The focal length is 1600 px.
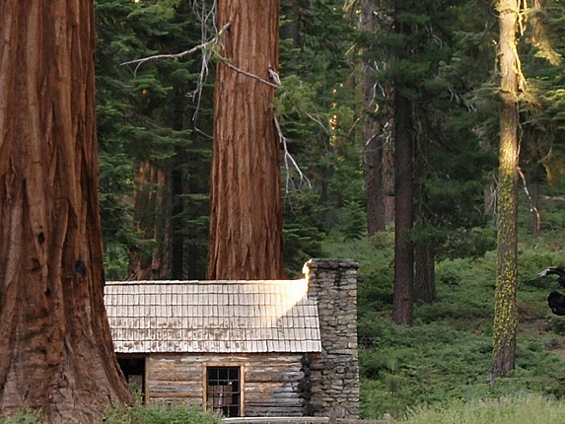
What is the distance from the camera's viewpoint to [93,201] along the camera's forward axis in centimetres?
1810

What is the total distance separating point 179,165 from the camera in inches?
1496

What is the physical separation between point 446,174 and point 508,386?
10.9 m

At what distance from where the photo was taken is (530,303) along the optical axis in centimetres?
4137

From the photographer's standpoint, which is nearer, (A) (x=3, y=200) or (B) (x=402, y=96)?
(A) (x=3, y=200)

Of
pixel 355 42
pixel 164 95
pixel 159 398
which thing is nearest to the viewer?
pixel 159 398

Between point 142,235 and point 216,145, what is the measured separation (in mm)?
12908

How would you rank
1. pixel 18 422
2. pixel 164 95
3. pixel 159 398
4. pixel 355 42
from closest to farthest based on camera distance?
pixel 18 422 < pixel 159 398 < pixel 164 95 < pixel 355 42

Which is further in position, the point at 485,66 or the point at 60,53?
the point at 485,66

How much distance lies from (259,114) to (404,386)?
739 cm

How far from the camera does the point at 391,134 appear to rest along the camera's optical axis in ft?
153

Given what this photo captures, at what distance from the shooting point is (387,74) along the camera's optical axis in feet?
126

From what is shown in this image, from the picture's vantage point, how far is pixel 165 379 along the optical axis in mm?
23286

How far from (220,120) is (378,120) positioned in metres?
13.7

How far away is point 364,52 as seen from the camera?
4446 cm

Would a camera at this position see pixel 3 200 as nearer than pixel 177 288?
Yes

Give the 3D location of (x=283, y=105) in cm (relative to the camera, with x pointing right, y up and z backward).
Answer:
(1, 163, -2443)

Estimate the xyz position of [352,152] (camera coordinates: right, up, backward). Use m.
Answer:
(1.44, 1.23, -33.16)

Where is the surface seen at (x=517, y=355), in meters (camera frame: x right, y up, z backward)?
(5.01, -3.07, -34.53)

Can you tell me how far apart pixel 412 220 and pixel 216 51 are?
1648 centimetres

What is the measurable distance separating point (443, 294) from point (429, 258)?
189 cm

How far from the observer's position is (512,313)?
32005 mm

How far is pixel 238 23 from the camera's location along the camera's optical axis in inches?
1032
